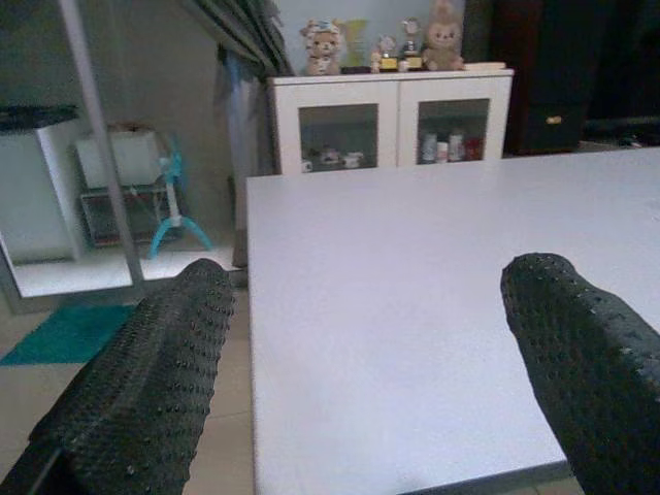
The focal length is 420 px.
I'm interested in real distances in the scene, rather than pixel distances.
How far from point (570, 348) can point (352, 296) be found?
0.358 metres

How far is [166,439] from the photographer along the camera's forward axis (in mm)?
68

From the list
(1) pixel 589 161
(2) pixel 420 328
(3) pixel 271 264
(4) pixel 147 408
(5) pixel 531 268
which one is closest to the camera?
(4) pixel 147 408

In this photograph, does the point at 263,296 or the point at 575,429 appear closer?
the point at 575,429

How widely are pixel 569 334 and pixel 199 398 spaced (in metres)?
0.069

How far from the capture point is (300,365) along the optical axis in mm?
332

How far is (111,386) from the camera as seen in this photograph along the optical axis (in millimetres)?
60

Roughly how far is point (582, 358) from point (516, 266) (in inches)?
1.16

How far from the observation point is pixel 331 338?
0.365 m

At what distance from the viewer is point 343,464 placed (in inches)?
9.76

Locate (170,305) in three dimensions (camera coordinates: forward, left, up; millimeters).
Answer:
(76, 30, -10)

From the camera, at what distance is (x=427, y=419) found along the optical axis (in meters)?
0.277

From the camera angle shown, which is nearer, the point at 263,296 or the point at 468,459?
the point at 468,459

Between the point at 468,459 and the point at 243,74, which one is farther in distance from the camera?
the point at 243,74

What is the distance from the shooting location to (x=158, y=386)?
0.065m

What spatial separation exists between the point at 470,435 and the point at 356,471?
76mm

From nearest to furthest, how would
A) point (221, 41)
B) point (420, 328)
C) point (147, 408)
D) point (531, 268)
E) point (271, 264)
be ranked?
point (147, 408), point (531, 268), point (420, 328), point (271, 264), point (221, 41)

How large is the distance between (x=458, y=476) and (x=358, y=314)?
0.596 ft

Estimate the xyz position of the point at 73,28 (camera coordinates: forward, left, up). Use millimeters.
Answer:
(1251, 783, 669)

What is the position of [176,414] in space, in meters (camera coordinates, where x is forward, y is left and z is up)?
(0.071, 0.027, -0.028)

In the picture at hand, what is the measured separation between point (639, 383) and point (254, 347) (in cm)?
32.4

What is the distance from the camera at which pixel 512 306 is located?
98mm

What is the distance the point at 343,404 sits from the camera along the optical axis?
0.292 meters
